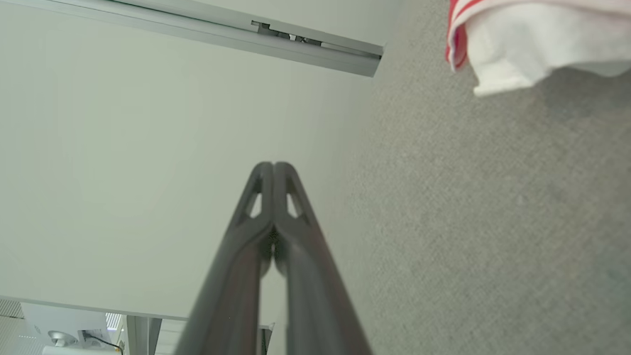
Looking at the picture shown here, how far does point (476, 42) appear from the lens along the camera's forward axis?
5.85 inches

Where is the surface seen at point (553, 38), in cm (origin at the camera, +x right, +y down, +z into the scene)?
(7.2, -4.2, 10.9)

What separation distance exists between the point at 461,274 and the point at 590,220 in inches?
2.97

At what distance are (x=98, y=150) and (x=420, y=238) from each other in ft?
2.476

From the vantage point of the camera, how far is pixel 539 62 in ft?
0.403

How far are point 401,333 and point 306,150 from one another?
57.8 centimetres

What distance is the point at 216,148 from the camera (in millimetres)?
773

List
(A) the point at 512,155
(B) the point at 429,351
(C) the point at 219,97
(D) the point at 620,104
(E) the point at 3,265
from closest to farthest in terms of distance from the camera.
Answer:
(D) the point at 620,104 < (A) the point at 512,155 < (B) the point at 429,351 < (C) the point at 219,97 < (E) the point at 3,265

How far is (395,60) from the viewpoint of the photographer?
343 millimetres

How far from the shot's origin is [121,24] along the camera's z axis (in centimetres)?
58.5

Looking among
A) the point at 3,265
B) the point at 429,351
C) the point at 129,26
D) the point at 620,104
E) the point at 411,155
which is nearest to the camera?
the point at 620,104

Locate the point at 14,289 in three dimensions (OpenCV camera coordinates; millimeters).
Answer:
(-938, 354, 1002)

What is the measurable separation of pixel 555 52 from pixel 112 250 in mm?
1073

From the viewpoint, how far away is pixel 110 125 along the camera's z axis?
2.316 ft

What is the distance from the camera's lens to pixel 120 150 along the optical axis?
748 mm

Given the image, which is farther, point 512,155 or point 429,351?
point 429,351

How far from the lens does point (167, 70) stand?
0.652m

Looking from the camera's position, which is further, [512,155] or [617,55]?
[512,155]

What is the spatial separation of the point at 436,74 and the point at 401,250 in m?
0.130

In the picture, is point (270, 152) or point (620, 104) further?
point (270, 152)

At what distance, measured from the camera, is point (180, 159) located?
2.557 feet

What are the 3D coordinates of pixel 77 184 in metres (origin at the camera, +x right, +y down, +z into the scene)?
(-0.574, 0.018, 0.788)

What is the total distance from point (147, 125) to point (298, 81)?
0.339m
